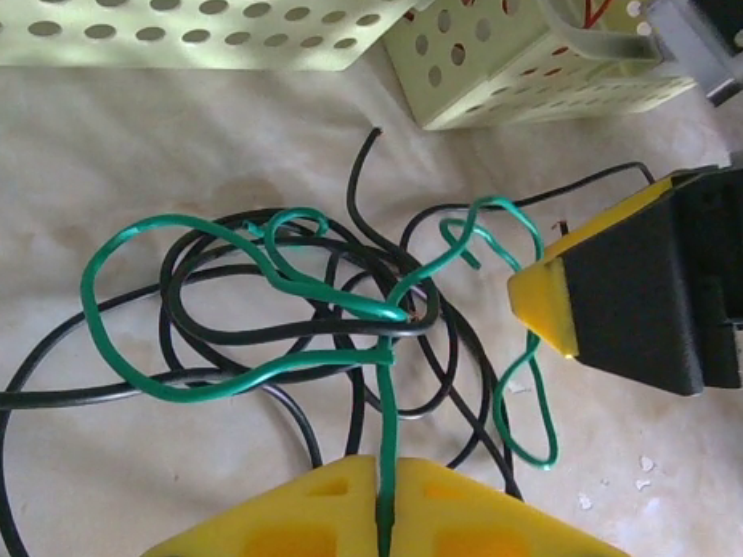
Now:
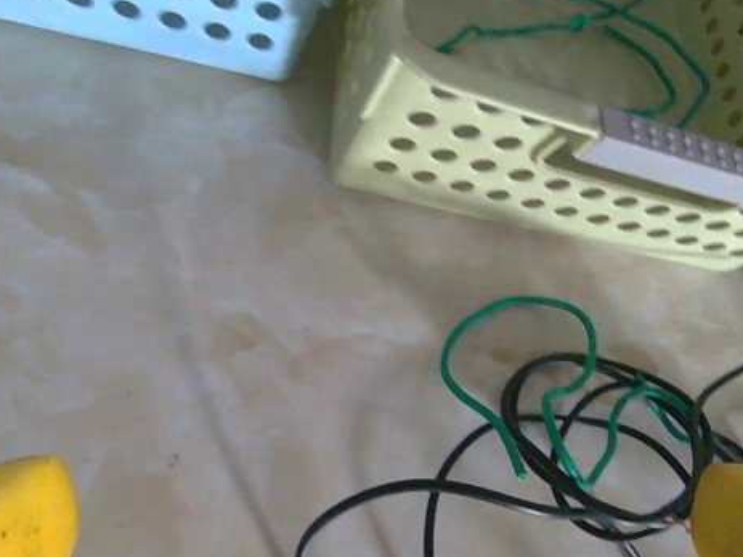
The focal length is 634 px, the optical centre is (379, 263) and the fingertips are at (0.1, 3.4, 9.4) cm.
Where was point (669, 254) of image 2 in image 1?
[271, 63]
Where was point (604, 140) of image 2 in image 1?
out of view
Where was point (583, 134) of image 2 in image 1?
out of view
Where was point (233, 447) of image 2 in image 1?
out of view
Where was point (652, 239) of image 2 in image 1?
[238, 49]
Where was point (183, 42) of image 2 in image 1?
out of view
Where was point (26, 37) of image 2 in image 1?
out of view
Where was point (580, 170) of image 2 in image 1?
out of view
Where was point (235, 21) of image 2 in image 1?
out of view
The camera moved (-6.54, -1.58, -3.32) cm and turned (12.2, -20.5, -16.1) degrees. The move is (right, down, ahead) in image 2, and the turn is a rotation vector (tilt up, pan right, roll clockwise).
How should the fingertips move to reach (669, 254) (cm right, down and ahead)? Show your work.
Match in image 1: (271, 63)
Lens distortion: small
With the camera's turn undone = (271, 63) rotated by (-12.2, 20.5, 16.1) degrees = (538, 212)
Disparity in x = 538 − 669 = -131 px
Pixels from centre = 538 − 379 = 159 px
Depth = (focal length × move right − pixels from centre × move ahead) / disparity = (634 × (-6.54) − 159 × (-3.32)) / (-131) = (-4146.36 − (-527.88)) / (-131) = -3618.48 / (-131) = 27.6 cm
Right of the camera ≈ 12.8 cm
Down from the camera ≈ -0.4 cm
Offset = (right, down, depth) − fingertips = (12.8, -0.4, 27.6) − (0.1, 3.4, 9.4) = (12.7, -3.8, 18.2) cm
Between the fingers? no
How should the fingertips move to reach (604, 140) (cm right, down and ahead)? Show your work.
Match in image 1: out of view, so can't triangulate
Estimated depth ≈ 17.3 cm
Right of the camera = (x − centre x) × depth / focal length = (604 − 379) × 17.3 / 634 = 6.1 cm
Down from the camera = (y − centre y) × depth / focal length = (140 − 263) × 17.3 / 634 = -3.4 cm
Offset = (right, down, depth) − fingertips = (6.1, -3.4, 17.3) − (0.1, 3.4, 9.4) = (6.0, -6.8, 7.9) cm
Between the fingers? no
